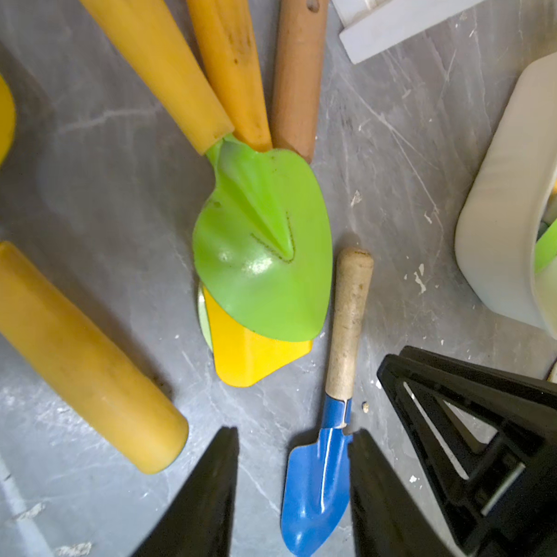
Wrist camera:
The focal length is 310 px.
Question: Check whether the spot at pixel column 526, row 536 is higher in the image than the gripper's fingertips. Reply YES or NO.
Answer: NO.

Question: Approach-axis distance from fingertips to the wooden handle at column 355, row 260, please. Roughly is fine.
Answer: Something like 4 inches.

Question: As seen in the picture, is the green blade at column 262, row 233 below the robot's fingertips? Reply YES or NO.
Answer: NO.

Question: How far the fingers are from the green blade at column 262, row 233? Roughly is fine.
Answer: 3 inches, roughly.

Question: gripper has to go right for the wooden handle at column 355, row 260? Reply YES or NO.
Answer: YES

